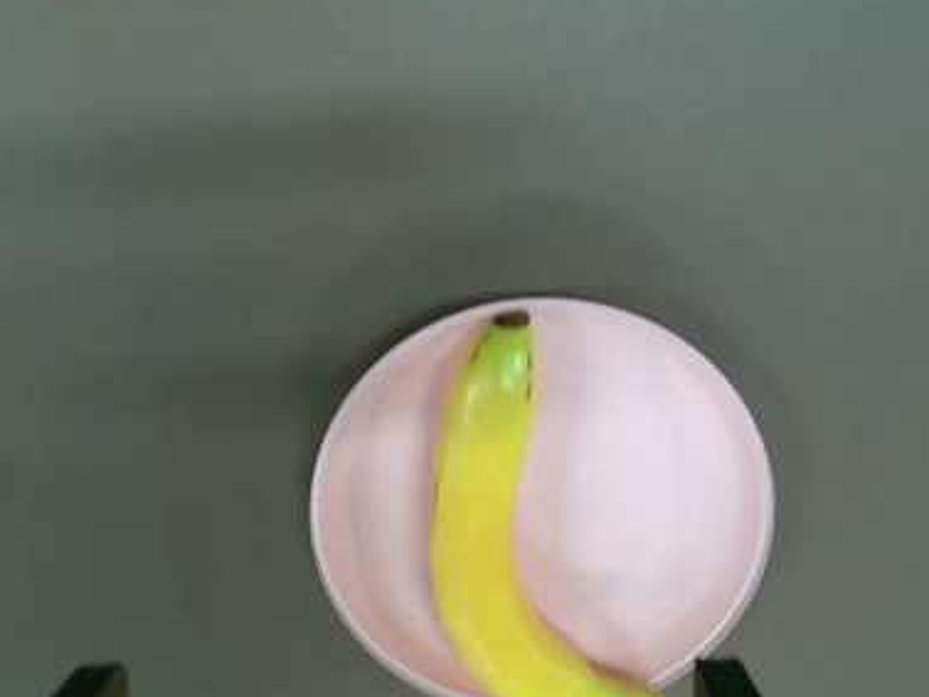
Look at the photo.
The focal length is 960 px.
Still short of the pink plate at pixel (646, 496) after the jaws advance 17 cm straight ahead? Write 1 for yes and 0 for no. 1
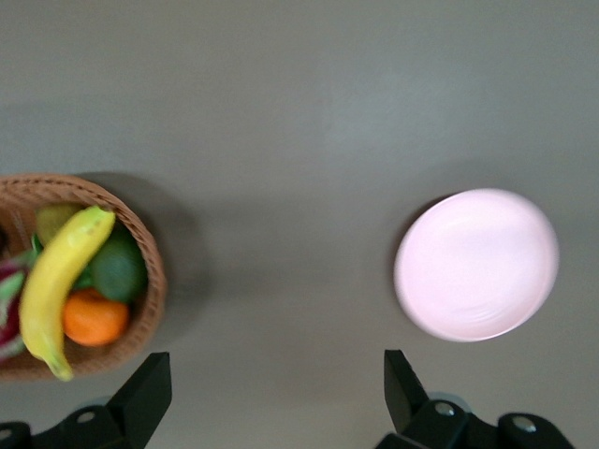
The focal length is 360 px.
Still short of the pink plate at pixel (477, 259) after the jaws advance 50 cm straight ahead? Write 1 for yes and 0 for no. 0
